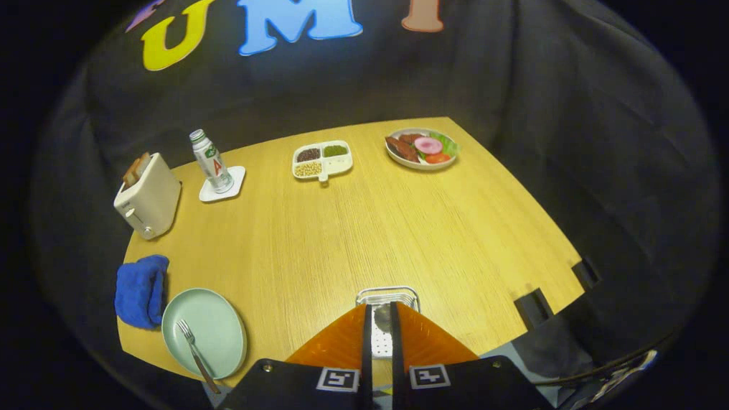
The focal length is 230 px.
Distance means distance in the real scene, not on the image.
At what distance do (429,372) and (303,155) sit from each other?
668 mm

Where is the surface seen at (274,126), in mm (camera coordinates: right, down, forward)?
(-308, -309, 720)

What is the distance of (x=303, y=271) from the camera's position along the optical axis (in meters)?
0.39

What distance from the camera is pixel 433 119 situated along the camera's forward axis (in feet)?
2.68

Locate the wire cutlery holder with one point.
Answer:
(387, 297)

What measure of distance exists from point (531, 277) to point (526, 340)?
567 millimetres

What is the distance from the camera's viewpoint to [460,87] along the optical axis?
704mm

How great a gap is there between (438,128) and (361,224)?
54.0 centimetres

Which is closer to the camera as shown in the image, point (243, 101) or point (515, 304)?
point (515, 304)

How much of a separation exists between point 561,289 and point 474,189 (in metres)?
0.33

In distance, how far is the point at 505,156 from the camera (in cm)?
73.6

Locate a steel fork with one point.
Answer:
(196, 355)

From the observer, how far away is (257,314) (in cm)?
32.2

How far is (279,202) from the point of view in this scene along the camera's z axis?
526 mm

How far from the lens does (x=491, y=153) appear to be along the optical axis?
805 mm

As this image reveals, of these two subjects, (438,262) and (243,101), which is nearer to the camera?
(438,262)

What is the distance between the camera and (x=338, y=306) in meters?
0.33

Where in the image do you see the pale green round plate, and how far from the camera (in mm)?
[219, 321], 299 mm

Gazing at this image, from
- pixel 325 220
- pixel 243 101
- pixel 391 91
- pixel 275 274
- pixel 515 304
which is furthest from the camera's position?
pixel 391 91

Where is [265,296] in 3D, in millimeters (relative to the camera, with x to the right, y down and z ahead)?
(-172, 177, 349)
